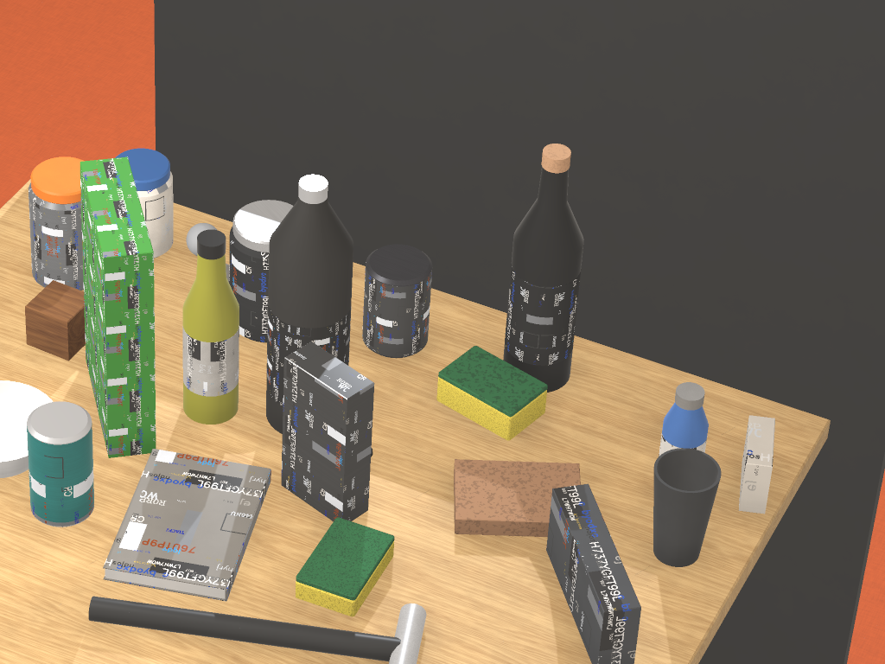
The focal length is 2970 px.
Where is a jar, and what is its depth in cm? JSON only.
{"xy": [56, 222], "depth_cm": 331.3}
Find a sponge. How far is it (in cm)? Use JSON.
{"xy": [492, 392], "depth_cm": 322.1}
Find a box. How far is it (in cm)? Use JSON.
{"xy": [757, 464], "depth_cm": 311.1}
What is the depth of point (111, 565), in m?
3.015
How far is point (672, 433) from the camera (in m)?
3.092
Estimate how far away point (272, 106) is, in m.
3.753
